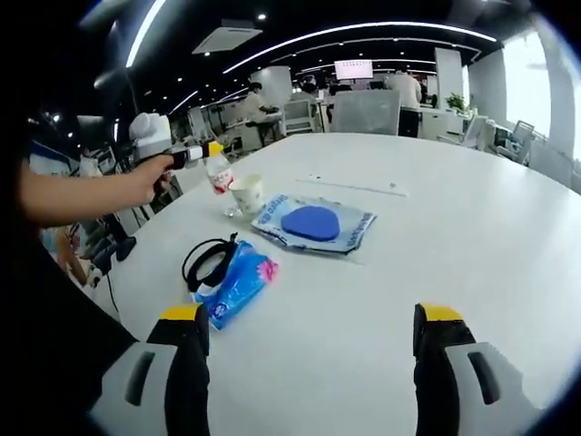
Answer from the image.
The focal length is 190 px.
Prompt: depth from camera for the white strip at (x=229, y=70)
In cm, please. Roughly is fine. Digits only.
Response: 386

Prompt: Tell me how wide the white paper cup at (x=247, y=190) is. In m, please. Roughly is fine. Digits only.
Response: 0.06

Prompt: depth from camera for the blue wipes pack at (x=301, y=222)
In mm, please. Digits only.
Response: 348

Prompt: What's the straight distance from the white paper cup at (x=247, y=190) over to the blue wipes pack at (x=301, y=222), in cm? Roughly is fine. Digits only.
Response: 12

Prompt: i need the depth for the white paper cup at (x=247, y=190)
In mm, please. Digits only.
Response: 358

